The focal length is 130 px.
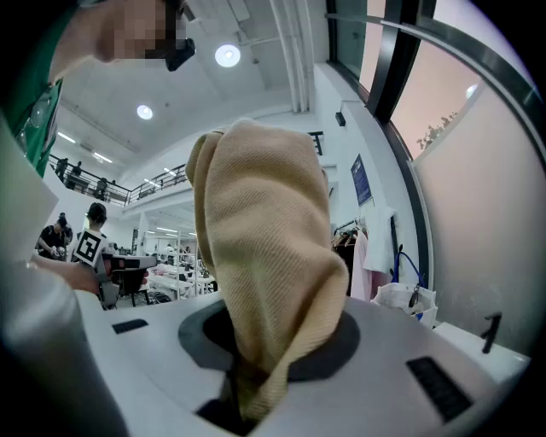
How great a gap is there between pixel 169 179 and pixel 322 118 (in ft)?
14.866

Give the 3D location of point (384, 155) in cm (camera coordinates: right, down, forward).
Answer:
(95.6, -54.6, 83.7)

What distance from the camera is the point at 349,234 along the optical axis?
1.013 metres

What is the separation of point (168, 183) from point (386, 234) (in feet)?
16.255

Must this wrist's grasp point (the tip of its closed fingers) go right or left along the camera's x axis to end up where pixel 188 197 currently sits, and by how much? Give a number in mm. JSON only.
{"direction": "left", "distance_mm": 1931}

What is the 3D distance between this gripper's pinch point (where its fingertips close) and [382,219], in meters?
0.837

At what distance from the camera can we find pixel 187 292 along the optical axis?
287.5cm

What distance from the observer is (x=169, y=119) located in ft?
9.960

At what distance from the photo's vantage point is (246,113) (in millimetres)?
3022

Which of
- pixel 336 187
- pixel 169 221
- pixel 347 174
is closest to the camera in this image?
pixel 347 174

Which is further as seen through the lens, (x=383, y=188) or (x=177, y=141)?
(x=177, y=141)

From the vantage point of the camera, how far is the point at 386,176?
80.3 cm

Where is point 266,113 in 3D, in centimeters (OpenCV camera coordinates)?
(-17.9, -292.5, 296.2)

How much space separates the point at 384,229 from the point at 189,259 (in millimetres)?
4033

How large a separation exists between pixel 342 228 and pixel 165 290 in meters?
4.033

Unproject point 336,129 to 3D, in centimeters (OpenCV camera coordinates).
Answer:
(91.8, -130.2, 153.5)

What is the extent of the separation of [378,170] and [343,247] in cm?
75.7

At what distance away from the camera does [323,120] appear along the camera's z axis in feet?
6.833

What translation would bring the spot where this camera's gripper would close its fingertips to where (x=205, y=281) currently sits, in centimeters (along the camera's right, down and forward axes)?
(-183.2, 163.0, 295.5)

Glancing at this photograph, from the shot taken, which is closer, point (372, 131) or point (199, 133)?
point (372, 131)

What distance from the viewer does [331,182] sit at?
196.4 cm

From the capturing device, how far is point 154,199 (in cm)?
295.1

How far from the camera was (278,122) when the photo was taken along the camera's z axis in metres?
2.919

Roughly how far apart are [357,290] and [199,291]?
12.431ft

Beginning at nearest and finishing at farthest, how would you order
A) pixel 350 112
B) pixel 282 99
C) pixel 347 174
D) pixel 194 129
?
1. pixel 350 112
2. pixel 347 174
3. pixel 282 99
4. pixel 194 129

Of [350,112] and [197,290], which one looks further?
[197,290]

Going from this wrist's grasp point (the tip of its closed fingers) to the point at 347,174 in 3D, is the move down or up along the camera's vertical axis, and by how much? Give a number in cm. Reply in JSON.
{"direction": "up", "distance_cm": 62.3}
